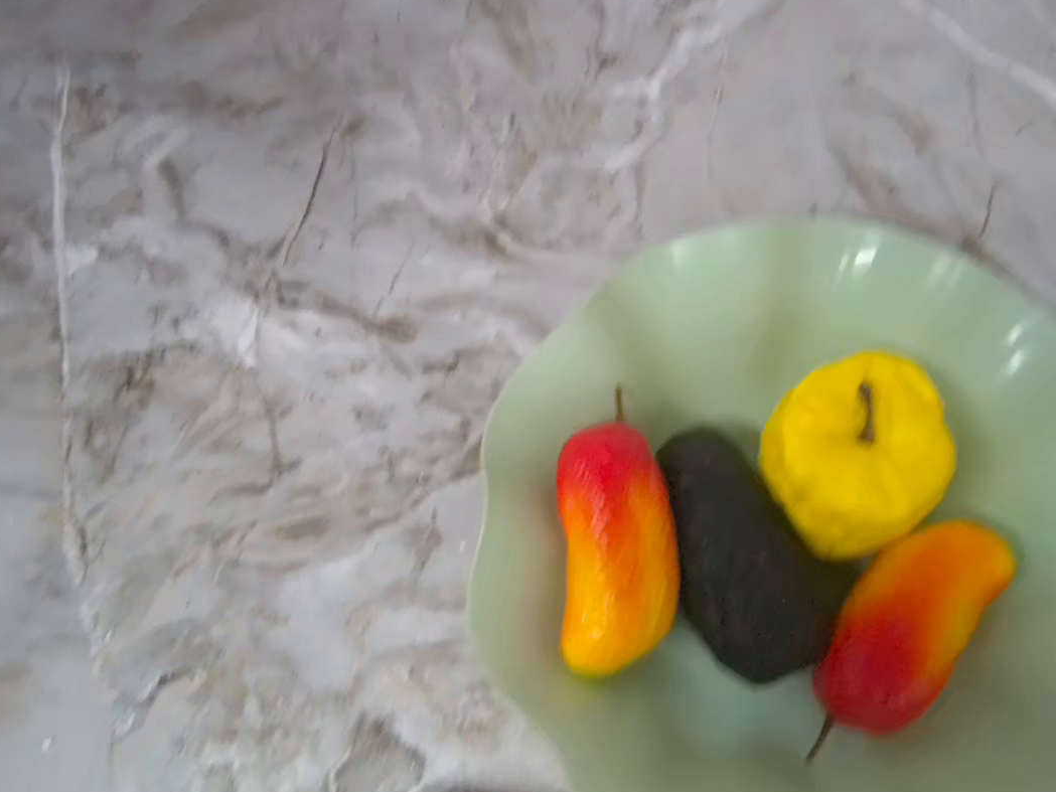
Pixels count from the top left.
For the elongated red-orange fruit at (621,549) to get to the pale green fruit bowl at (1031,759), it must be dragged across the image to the right.
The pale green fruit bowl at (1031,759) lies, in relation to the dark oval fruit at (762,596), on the right side of it in the image.
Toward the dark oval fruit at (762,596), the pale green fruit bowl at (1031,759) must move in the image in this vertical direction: up.
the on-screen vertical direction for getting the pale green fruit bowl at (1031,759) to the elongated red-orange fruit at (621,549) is up
